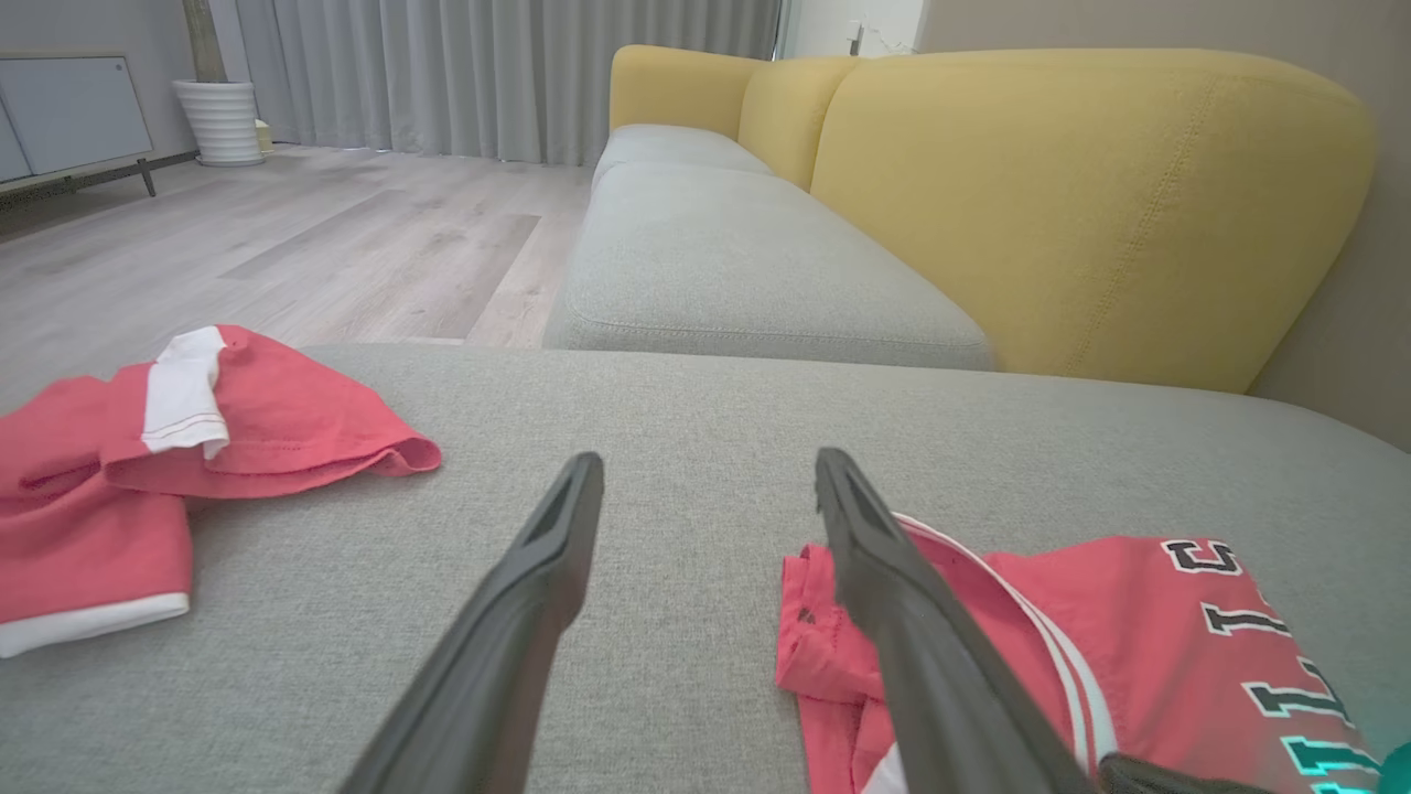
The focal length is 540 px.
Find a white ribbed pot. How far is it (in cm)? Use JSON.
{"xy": [217, 103], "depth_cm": 241.8}
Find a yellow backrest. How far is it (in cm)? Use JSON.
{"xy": [1115, 191], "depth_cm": 56.9}
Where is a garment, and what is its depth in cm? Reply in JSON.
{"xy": [1139, 635], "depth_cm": 19.5}
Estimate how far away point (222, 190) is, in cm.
215.9
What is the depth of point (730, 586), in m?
0.24
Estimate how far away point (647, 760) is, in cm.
17.8
